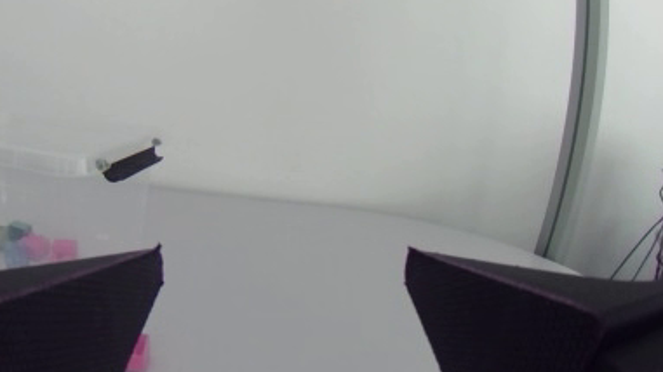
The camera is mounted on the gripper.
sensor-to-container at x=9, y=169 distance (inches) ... 10.0
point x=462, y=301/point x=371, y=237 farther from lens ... point x=371, y=237
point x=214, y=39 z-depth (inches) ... 27.9
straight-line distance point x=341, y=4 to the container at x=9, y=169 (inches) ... 25.8
